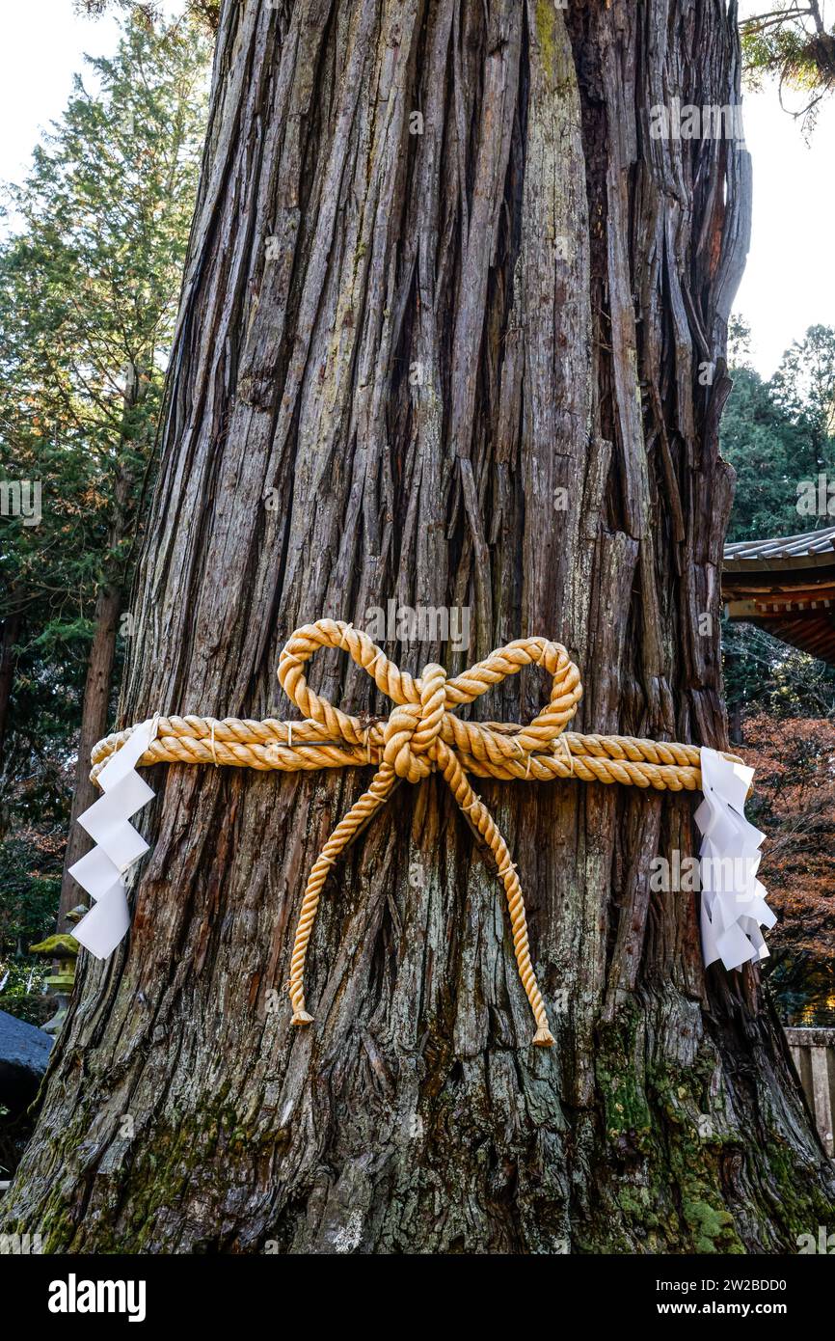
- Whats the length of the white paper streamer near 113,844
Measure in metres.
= 0.600
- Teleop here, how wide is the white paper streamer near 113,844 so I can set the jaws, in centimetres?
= 18.1
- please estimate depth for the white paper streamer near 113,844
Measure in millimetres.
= 3353
